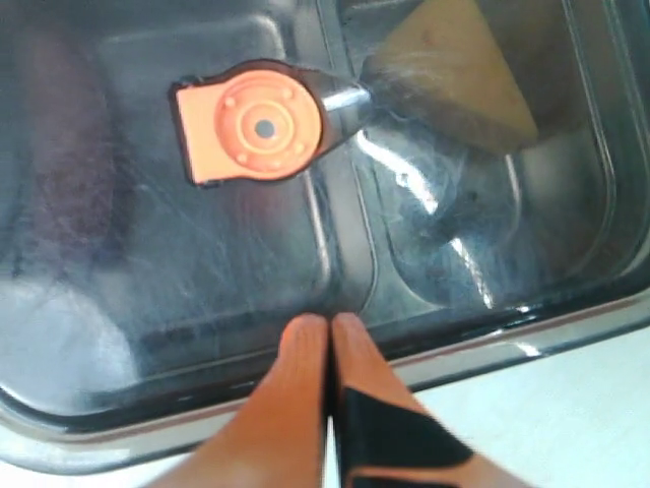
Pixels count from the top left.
- depth reading for point 157,97: 20 centimeters
- depth at point 187,72: 20 centimeters
- point 296,466 camera depth: 6 centimeters
- point 376,385 camera distance: 8 centimeters
- line length point 296,466 to point 187,72: 17 centimeters
- camera range to point 310,326: 11 centimeters
- depth at point 234,458: 6 centimeters
- range to point 573,410: 21 centimeters
